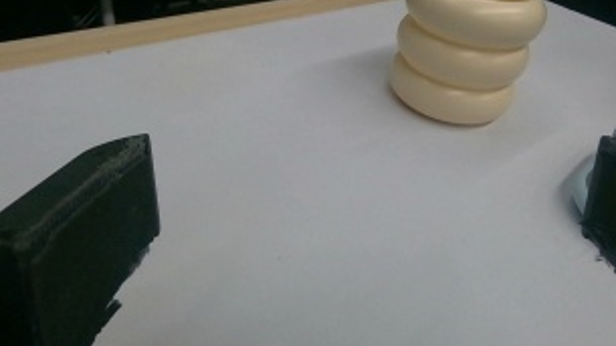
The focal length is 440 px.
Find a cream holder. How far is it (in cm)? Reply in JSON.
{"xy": [471, 25], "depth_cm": 29.3}
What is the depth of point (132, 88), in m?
0.328
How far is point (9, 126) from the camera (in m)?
0.276
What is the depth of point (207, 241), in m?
0.225
